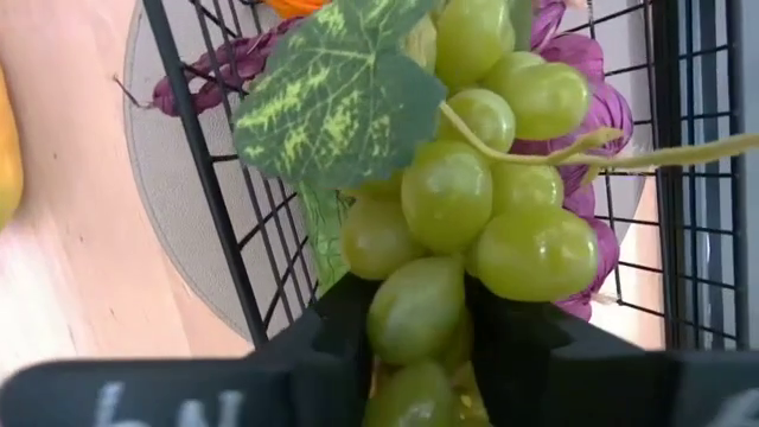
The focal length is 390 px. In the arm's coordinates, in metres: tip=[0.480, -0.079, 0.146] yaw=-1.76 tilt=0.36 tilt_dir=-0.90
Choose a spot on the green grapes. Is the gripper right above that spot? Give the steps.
Green grapes: at (476, 214)
Spot straight below the gripper: (342, 222)
Offset right in the picture ~ 0.002 m
Offset up in the picture ~ 0.022 m
Picture right, in the arm's axes = (cos(yaw), sin(yaw)) = (cos(-1.76), sin(-1.76)) = (-0.188, -0.982)
Picture up, in the arm's axes = (-sin(yaw), cos(yaw)) = (0.982, -0.188)
Move = offset right * picture right + offset up * picture up = 0.002 * (-0.188, -0.982) + 0.022 * (0.982, -0.188) = (0.021, -0.006) m
Target = tip + move = (0.480, -0.079) + (0.021, -0.006) = (0.501, -0.085) m
Distance to move = sqrt(0.021**2 + (-0.006)**2) = 0.022 m
Lined up (within 0.02 m)? 0.022 >= 0.02, so no
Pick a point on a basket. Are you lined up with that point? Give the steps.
Basket: at (225, 225)
Spot straight below the gripper: (342, 222)
Offset right in the picture ~ -0.055 m
Offset up in the picture ~ 0.014 m
Picture right, in the arm's axes = (cos(yaw), sin(yaw)) = (cos(-1.76), sin(-1.76)) = (-0.188, -0.982)
Picture up, in the arm's axes = (-sin(yaw), cos(yaw)) = (0.982, -0.188)
Move = offset right * picture right + offset up * picture up = -0.055 * (-0.188, -0.982) + 0.014 * (0.982, -0.188) = (0.024, 0.051) m
Target = tip + move = (0.480, -0.079) + (0.024, 0.051) = (0.504, -0.028) m
Distance to move = sqrt(0.024**2 + 0.051**2) = 0.056 m
Lined up (within 0.02 m)? 0.056 >= 0.02, so no
